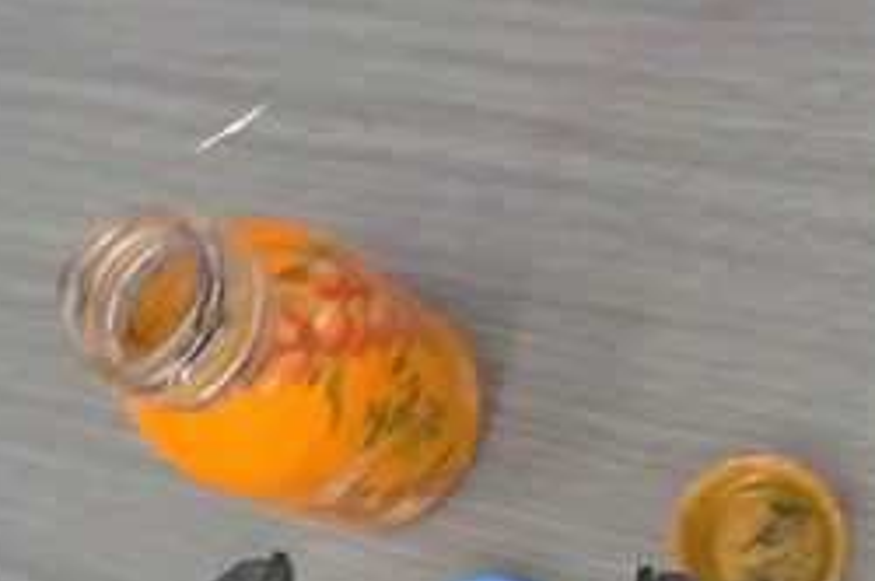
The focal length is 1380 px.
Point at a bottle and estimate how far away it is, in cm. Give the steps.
Position in the image: (302, 386)
Opposite edges: (230, 490), (309, 229)
Span in the image = sqrt((309 - 230)^2 + (490 - 229)^2) = 273 px
True span ≈ 6.0 cm
Distance = focal length * true span / span in the image = 1380 * 6.0 / 273 = 30.3 cm
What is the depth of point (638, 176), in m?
0.361
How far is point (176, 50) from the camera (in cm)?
42.9
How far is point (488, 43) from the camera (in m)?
0.387
